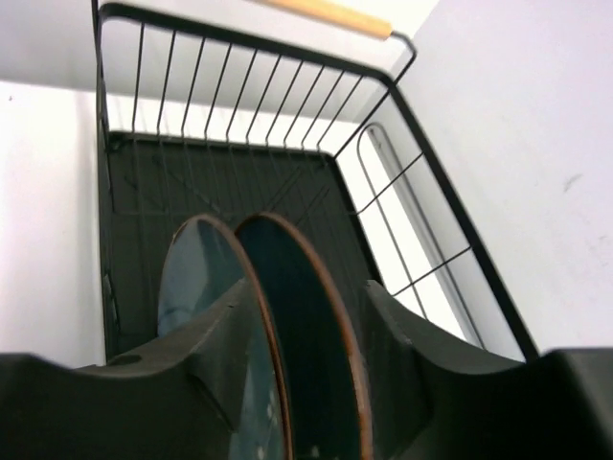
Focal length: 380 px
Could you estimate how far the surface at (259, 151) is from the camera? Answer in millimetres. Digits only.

509

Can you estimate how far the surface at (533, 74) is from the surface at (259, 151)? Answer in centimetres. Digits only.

39.3

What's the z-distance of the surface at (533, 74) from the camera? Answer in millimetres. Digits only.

514

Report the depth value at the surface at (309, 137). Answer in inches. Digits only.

23.7

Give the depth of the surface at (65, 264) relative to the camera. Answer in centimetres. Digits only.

36.1

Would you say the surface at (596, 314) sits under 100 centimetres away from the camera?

Yes.

